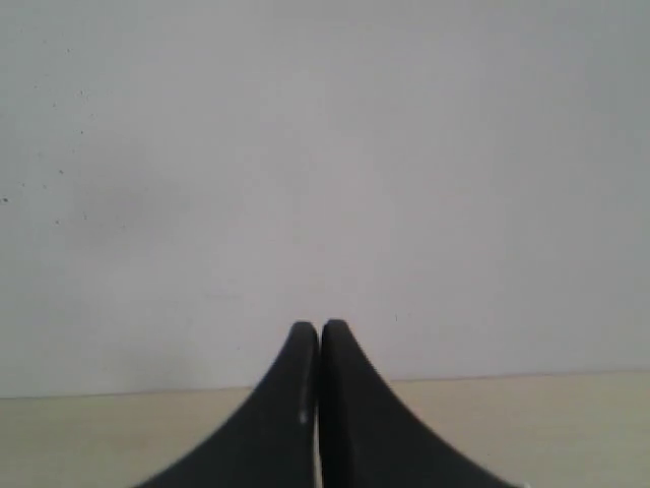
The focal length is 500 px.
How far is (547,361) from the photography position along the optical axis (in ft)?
2.165

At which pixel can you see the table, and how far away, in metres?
(122, 438), 0.662 metres

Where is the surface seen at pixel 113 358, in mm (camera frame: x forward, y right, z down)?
(717, -299, 195)

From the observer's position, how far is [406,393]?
66.6cm

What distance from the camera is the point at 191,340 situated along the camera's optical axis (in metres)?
0.694

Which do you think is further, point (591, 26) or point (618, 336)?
point (618, 336)

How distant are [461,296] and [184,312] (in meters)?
0.366

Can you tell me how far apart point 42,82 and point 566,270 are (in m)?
0.647

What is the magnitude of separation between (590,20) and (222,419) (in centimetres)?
63.2

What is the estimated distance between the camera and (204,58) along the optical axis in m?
0.544

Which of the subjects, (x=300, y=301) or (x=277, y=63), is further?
(x=300, y=301)

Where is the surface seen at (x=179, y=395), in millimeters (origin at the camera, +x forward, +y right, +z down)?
(732, -209, 254)

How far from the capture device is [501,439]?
0.569m

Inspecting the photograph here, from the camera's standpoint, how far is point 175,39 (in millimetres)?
538

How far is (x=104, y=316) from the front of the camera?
689 mm

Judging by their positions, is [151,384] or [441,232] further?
[151,384]

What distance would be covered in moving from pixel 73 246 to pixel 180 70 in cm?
27.6

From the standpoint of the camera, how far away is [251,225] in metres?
0.618
